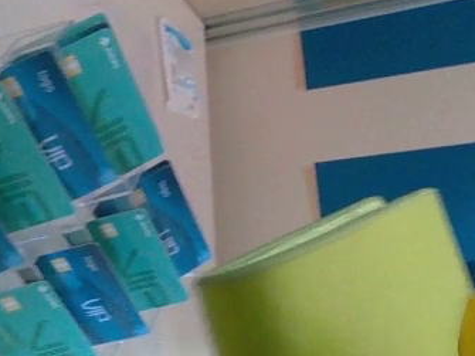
How much reach is still needed along the approach axis to get level with the teal credit card at (125, 234) (inches)? A rough figure will do. Return JSON.
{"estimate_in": 8}
